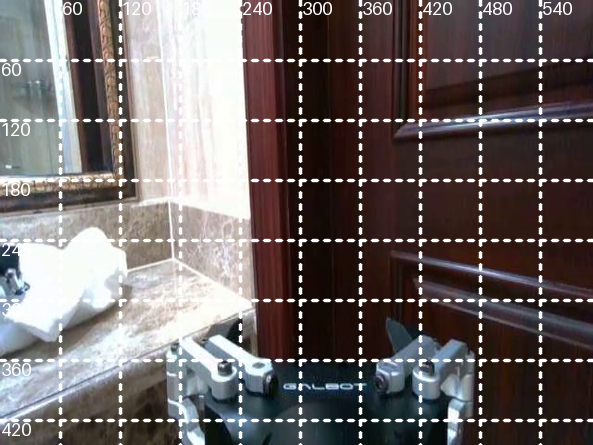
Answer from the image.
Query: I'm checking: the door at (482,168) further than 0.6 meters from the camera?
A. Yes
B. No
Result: B.
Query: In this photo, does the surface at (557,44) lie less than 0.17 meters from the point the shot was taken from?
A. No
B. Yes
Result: A.
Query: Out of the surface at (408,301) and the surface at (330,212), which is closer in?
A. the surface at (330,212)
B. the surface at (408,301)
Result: B.
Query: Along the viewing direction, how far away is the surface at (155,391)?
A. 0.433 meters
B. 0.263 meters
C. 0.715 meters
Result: A.
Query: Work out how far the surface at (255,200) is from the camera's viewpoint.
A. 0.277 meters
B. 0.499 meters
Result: B.
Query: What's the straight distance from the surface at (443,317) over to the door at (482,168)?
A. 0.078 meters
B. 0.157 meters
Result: B.
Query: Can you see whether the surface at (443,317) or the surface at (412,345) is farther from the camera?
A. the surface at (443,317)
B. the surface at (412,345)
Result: A.
